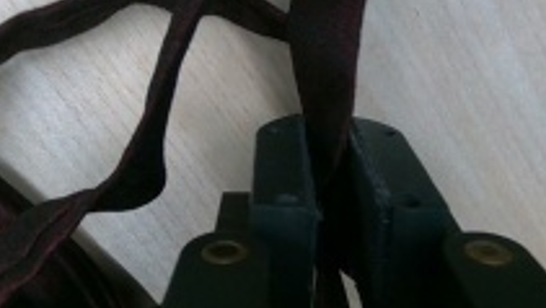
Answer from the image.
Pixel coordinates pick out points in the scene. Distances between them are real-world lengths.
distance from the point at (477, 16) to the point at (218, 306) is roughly eighty-three millimetres
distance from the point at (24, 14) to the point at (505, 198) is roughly one hundred four millimetres
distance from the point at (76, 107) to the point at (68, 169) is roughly thirteen millimetres
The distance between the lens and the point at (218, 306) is sixty-one millimetres.
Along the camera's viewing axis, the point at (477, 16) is one hundred thirteen millimetres out.
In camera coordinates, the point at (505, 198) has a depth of one hundred twenty-one millimetres.
